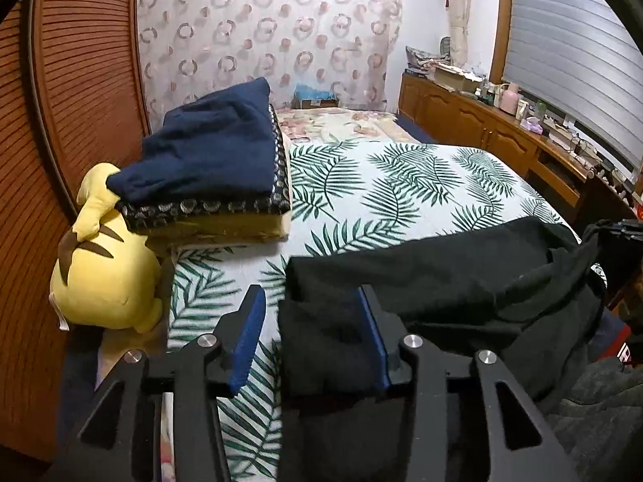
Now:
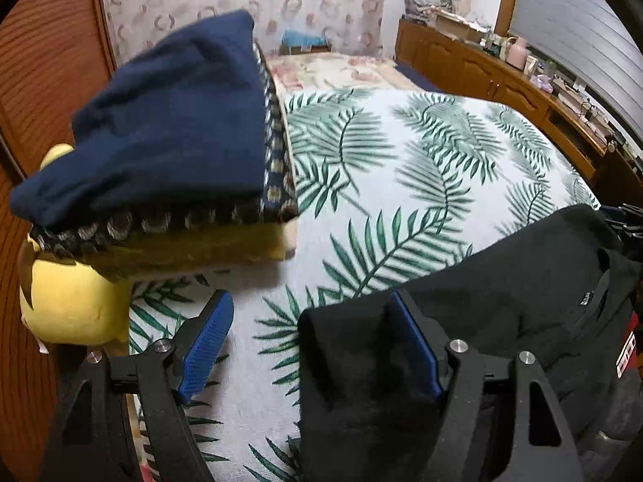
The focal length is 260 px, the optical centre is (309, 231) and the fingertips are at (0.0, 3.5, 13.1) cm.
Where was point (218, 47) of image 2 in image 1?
[247, 110]
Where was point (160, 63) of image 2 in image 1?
[206, 115]
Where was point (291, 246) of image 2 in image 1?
[286, 232]
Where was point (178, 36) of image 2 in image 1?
[216, 96]
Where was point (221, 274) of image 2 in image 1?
[241, 247]
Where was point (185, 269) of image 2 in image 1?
[219, 242]
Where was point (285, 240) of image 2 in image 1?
[282, 226]
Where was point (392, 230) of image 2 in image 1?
[352, 230]
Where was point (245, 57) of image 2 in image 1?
[263, 116]
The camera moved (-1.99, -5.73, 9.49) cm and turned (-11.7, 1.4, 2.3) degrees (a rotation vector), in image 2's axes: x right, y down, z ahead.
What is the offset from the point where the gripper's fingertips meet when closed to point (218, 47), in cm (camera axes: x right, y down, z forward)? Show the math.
Same point in image 1: (247, 110)
Lens distortion: too large to triangulate
Depth by eye ≈ 15.5 cm
Right of the camera ≈ -7.1 cm
Down from the camera ≈ -14.3 cm
Offset = (right, down, depth) - fingertips = (-7.1, -14.3, 15.5) - (0.0, 3.5, 13.1) = (-7.1, -17.8, 2.4) cm
Between the fingers? no
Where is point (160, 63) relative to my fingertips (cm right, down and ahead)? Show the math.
Same point in image 1: (206, 115)
Lens distortion: too large to triangulate
Depth by eye ≈ 15.7 cm
Right of the camera ≈ -12.6 cm
Down from the camera ≈ -14.2 cm
Offset = (right, down, depth) - fingertips = (-12.6, -14.2, 15.7) - (0.0, 3.5, 13.1) = (-12.6, -17.7, 2.6) cm
Between the fingers? no
